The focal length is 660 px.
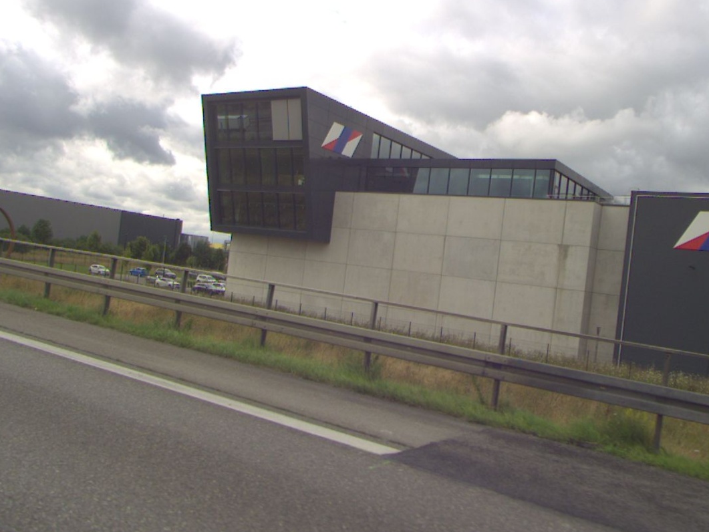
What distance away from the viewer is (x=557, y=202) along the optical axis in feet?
203

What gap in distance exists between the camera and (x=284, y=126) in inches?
2984

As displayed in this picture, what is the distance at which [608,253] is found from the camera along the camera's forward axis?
61023 millimetres

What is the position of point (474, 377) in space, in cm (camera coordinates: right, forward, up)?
(158, 850, -139)

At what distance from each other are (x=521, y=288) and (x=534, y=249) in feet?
12.7

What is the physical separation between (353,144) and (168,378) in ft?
241

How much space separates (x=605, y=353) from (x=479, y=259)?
14954 mm

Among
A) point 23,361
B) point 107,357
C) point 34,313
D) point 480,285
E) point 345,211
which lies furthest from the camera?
point 345,211

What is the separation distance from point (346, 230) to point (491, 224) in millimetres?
18204

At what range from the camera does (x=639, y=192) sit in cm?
5748

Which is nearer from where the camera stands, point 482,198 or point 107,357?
point 107,357

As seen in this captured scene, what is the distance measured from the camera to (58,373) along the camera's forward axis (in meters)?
7.21

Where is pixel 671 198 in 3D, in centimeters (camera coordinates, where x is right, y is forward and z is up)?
(2765, 5600, 564)

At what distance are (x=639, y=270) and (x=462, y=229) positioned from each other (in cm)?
1803

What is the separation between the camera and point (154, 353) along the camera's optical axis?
949 cm

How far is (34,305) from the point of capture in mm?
12992

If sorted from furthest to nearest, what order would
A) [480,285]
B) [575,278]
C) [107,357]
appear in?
[480,285] > [575,278] > [107,357]

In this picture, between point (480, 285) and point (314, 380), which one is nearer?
point (314, 380)

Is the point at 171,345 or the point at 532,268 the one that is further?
the point at 532,268

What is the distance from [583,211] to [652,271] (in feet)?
27.0

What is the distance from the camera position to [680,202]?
5540 cm

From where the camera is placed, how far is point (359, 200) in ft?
248

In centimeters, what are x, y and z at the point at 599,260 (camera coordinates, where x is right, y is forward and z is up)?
(2330, 6150, 45)
